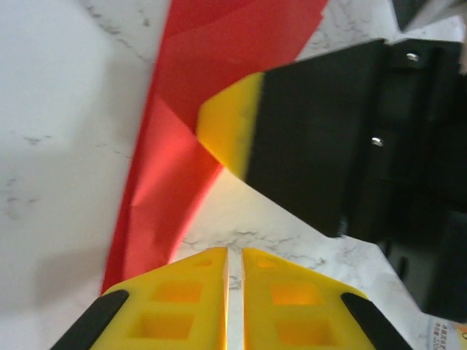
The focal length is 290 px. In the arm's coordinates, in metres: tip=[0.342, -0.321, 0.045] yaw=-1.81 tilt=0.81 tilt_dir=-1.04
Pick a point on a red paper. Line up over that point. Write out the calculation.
Red paper: pixel (219, 51)
Where the gripper would land: (189, 243)
Gap right in the picture ≈ 0.013 m
Gap up in the picture ≈ 0.086 m
Picture right, in the arm's axes = (cos(yaw), sin(yaw)) = (cos(-1.81), sin(-1.81)) = (-0.237, -0.972)
Picture up, in the arm's axes = (-sin(yaw), cos(yaw)) = (0.972, -0.237)
Move = gap right × picture right + gap up × picture up = 0.013 × (-0.237, -0.972) + 0.086 × (0.972, -0.237) = (0.081, -0.033) m
New position = tip + move = (0.342, -0.321) + (0.081, -0.033) = (0.423, -0.354) m
Distance to move = √(0.081² + (-0.033)²) = 0.087 m
Lined up already (within 0.02 m)? 0.087 ≥ 0.02, so no
